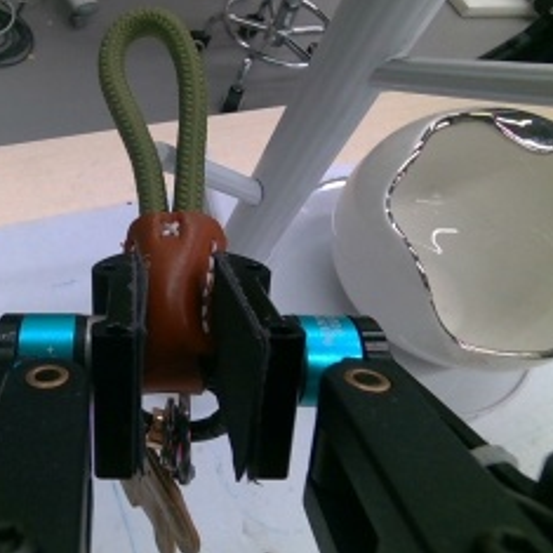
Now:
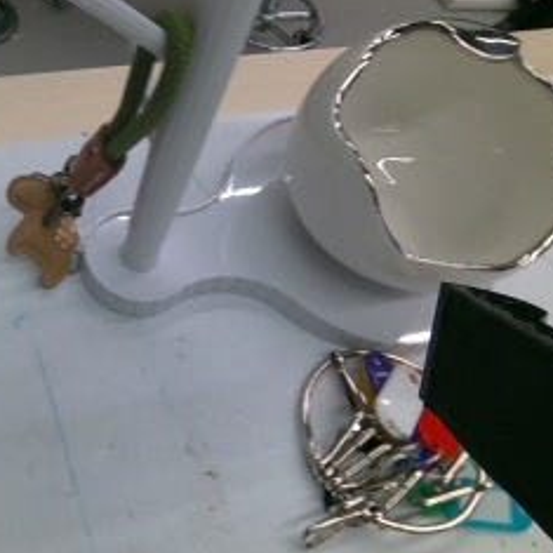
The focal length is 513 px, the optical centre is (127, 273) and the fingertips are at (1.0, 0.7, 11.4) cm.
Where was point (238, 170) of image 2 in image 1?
[283, 236]
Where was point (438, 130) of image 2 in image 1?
[482, 202]
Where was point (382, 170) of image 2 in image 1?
[429, 240]
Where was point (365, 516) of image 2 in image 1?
out of view
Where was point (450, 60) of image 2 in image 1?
[498, 147]
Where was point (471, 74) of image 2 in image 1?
[518, 159]
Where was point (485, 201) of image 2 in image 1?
[530, 274]
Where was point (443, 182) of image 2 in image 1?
[487, 253]
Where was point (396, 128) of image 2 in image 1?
[441, 200]
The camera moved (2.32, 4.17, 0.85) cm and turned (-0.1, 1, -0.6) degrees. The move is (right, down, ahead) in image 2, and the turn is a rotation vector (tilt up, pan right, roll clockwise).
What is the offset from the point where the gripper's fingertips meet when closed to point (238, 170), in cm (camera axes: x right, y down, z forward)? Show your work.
Match in image 1: (283, 236)
Lens distortion: small
With the camera's turn undone = (283, 236) rotated by (0.1, -1, 0.6) degrees = (274, 237)
Parallax in y = 237 − 170 = 67 px
Pixels from centre = 237 − 273 = -36 px
Depth = (focal length × move down − pixels from centre × move ahead) / parallax = (513 × 4.17 − (-36) × 0.85) / 67 = (2139.21 − (-30.6)) / 67 = 2169.81 / 67 = 32.4 cm
Right of the camera = (x − centre x) × depth / focal length = (238 − 127) × 32.4 / 513 = 7.0 cm
Down from the camera = (y − centre y) × depth / focal length = (170 − 273) × 32.4 / 513 = -6.5 cm
From the fingertips = (right, down, depth) − fingertips = (7.0, -6.5, 32.4) − (1.0, 0.7, 11.4) = (6.0, -7.2, 21.0) cm
Is that point where the fingertips would close? no
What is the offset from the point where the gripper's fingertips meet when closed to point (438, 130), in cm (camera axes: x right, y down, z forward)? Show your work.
Match in image 1: (482, 202)
Lens distortion: small
With the camera's turn undone = (482, 202) rotated by (0.1, -1, 0.6) degrees = (470, 206)
Parallax in y = 206 − 130 = 76 px
Pixels from centre = 206 − 273 = -67 px
Depth = (focal length × move down − pixels from centre × move ahead) / parallax = (513 × 4.17 − (-67) × 0.85) / 76 = (2139.21 − (-56.95)) / 76 = 2196.16 / 76 = 28.9 cm
Right of the camera ≈ 17.7 cm
Down from the camera ≈ -8.1 cm
From the fingertips = (right, down, depth) − fingertips = (17.7, -8.1, 28.9) − (1.0, 0.7, 11.4) = (16.7, -8.8, 17.5) cm
Is that point where the fingertips would close? no
